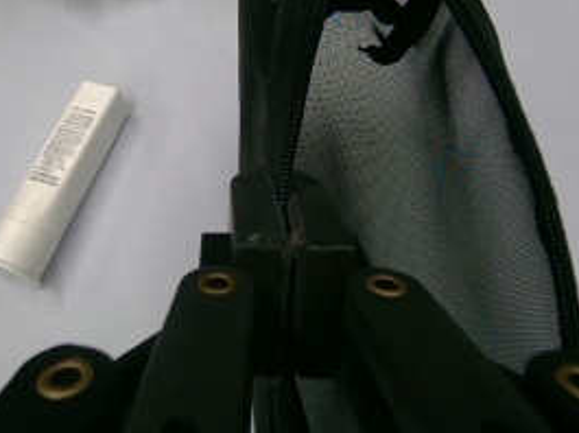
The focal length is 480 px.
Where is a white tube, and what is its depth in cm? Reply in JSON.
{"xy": [20, 250], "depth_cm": 17.4}
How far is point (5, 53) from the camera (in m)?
0.251
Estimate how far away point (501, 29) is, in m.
0.224
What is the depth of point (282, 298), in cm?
8.0
